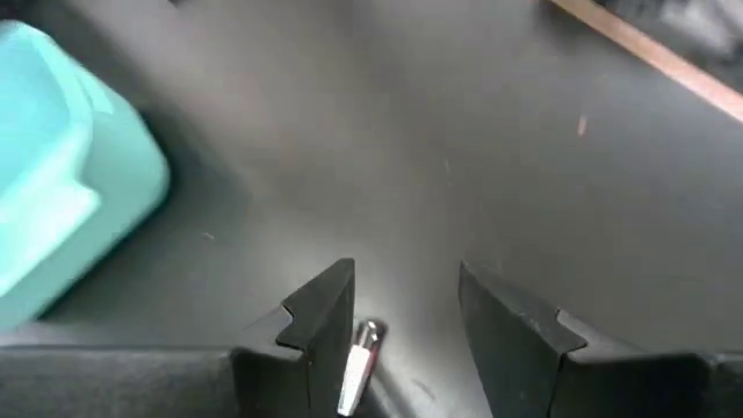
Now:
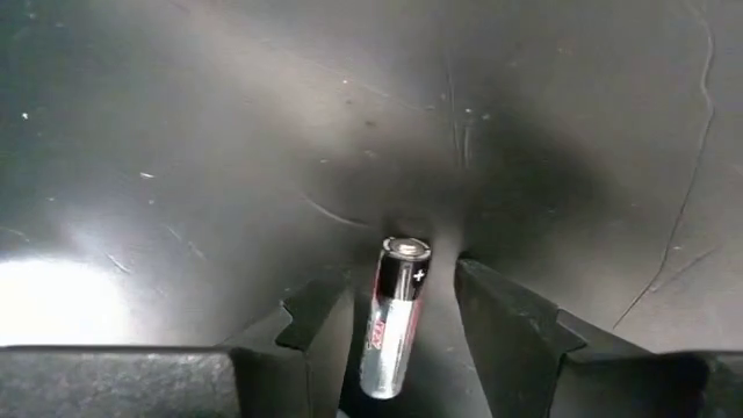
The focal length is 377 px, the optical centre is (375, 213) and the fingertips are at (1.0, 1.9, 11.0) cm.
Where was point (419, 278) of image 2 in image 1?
[375, 339]
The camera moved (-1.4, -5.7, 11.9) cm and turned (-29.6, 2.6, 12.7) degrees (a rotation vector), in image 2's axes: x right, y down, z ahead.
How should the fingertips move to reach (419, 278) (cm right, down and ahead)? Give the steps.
Same point in image 1: (375, 339)
Lens distortion: small
Without the rotation = (375, 339) rotated by (29.6, -2.6, -12.7) degrees = (363, 139)
Parallax in y = 139 − 278 = -139 px
Pixels from centre = 139 − 213 = -74 px
Depth = (focal length × move down − pixels from centre × move ahead) / parallax = (377 × (-5.7) − (-74) × 11.9) / (-139) = (-2148.9 − (-880.6)) / (-139) = -1268.3 / (-139) = 9.1 cm
Right of the camera = (x − centre x) × depth / focal length = (419 − 375) × 9.1 / 377 = 1.1 cm
Down from the camera = (y − centre y) × depth / focal length = (278 − 213) × 9.1 / 377 = 1.6 cm
From the fingertips = (right, down, depth) − fingertips = (1.1, 1.6, 9.1) − (1.0, 1.9, 11.0) = (0.1, -0.3, -1.9) cm
Between the fingers? yes
